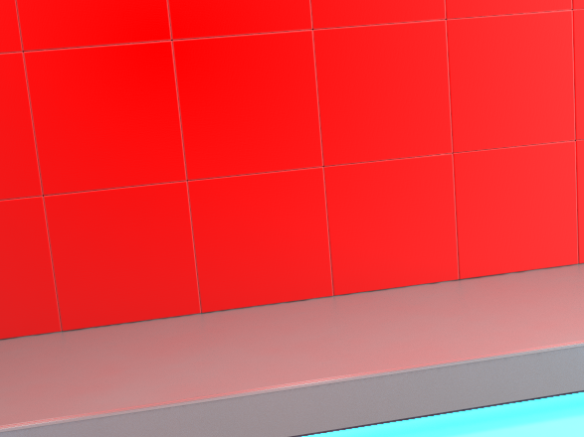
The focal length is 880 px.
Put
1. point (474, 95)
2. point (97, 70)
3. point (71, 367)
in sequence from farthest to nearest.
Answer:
point (474, 95) → point (97, 70) → point (71, 367)

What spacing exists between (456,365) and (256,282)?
950 millimetres

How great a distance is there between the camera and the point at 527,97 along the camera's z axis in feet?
10.9

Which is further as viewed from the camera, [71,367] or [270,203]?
[270,203]

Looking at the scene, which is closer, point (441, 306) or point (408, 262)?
point (441, 306)

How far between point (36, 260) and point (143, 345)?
514 millimetres

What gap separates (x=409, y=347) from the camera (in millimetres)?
2764

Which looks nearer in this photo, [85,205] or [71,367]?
[71,367]

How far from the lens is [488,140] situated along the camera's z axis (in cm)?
332

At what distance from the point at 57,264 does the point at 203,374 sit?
80cm

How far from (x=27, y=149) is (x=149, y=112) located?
44cm

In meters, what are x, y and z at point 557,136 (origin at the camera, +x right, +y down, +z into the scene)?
(1.03, -0.32, 3.36)

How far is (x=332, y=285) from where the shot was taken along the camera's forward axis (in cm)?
335

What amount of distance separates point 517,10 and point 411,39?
1.39 feet

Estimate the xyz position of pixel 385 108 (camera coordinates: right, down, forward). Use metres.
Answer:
(0.35, -0.41, 3.24)

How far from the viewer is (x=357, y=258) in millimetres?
3339

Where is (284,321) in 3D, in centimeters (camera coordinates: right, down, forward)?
(-3, 36, 312)

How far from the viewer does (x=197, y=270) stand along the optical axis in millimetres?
3257

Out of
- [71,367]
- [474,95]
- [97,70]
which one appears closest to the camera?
[71,367]

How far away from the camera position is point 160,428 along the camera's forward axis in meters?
2.51

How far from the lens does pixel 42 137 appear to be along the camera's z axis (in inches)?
121

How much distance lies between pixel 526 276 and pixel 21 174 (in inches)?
75.0

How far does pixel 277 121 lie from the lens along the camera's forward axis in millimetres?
3193
